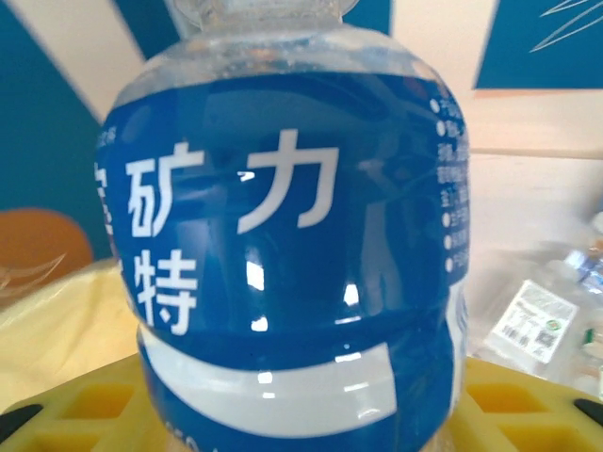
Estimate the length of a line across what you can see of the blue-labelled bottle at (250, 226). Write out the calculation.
Actual size ≈ 6.6 cm
Opposite edges: (108, 226), (467, 226)
Size in the image = 467 - 108 = 359 px
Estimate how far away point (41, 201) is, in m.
0.329
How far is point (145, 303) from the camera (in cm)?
6.1
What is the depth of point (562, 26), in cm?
45.5
